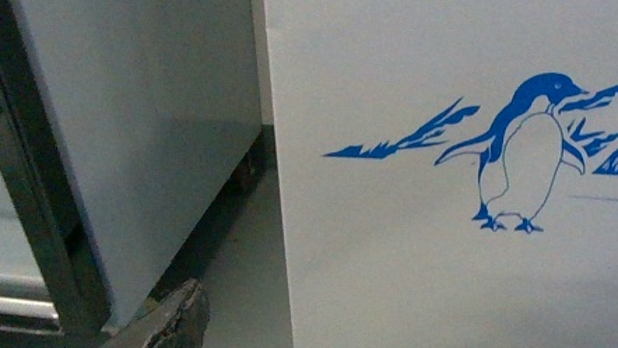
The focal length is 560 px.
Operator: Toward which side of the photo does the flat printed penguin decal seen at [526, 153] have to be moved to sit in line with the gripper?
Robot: Left.
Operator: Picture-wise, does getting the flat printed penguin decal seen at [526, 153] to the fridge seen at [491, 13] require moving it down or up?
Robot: Up.
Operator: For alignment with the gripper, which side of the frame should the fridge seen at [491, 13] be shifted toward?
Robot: Left.
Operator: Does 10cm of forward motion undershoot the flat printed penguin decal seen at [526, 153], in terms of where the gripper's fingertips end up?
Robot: Yes.
